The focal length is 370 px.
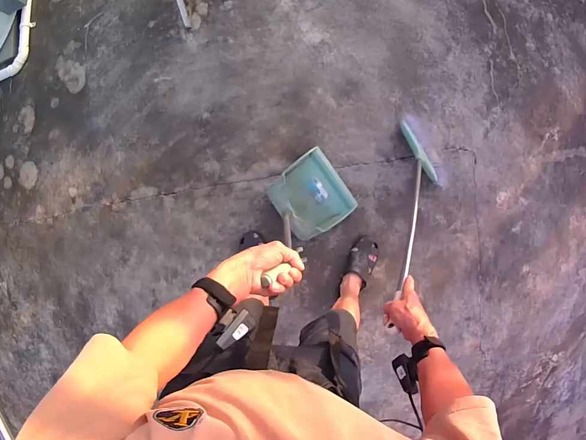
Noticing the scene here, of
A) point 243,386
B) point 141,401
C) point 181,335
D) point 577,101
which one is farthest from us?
point 577,101

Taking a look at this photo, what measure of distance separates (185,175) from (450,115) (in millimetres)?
950

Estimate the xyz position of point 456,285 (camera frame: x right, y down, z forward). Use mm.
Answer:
(597, 249, 1243)

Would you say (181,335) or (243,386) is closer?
(243,386)

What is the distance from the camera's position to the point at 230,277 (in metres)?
0.498

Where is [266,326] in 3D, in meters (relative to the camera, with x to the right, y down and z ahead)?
(-0.046, 0.189, 0.637)

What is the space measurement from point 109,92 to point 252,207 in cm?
70.7

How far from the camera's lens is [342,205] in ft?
3.936

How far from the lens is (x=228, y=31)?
45.79 inches

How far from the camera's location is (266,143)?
1.232 m

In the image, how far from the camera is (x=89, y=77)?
1201 mm

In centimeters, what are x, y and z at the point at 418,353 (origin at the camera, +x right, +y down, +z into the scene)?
(19.7, 21.2, 53.3)

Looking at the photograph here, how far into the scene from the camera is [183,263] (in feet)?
4.149

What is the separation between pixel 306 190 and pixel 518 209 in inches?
31.17

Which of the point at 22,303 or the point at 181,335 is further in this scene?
the point at 22,303

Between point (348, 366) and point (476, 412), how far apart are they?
36.8 cm

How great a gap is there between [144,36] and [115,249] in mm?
813

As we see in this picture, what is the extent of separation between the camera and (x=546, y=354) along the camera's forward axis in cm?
120.4

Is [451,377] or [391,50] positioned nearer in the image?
[451,377]

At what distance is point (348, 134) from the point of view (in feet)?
4.014

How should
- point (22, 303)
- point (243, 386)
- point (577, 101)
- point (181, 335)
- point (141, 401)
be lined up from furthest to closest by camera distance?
point (22, 303) → point (577, 101) → point (181, 335) → point (243, 386) → point (141, 401)

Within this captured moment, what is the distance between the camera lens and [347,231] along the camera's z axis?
1.222 metres

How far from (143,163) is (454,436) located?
1246mm
